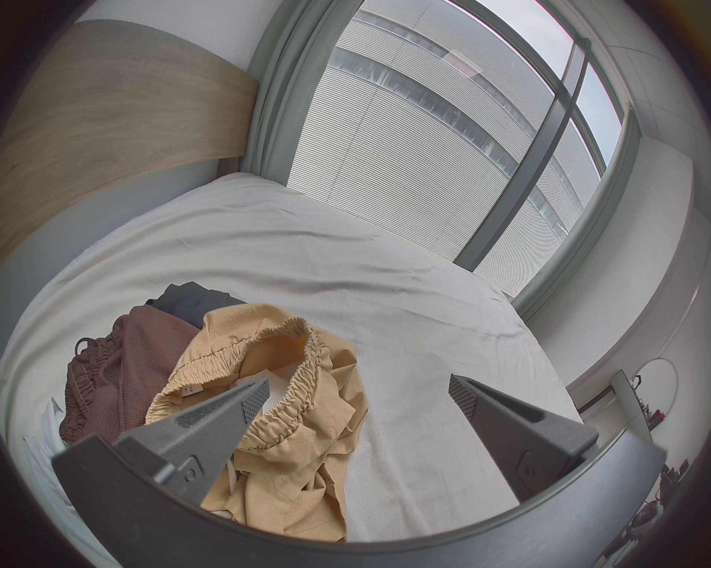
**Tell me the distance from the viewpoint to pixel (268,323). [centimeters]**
20.2cm

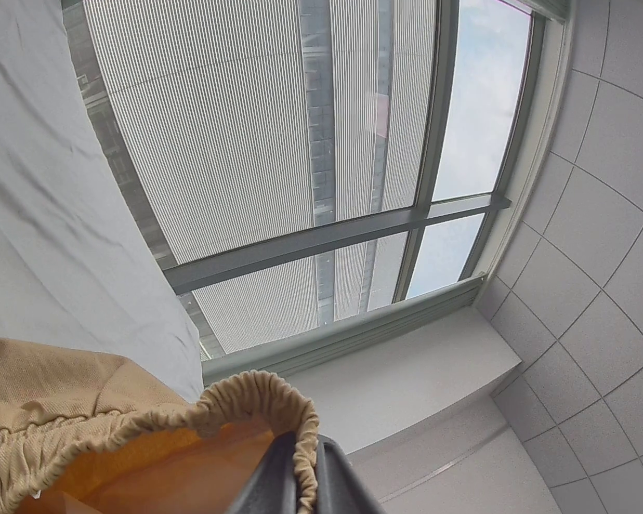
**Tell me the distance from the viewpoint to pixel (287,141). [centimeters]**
126.4cm

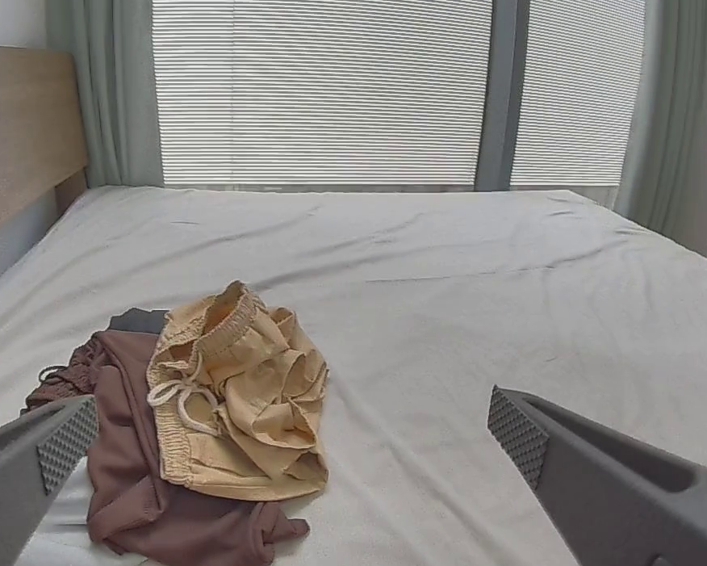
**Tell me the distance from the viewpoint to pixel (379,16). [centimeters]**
137.7cm

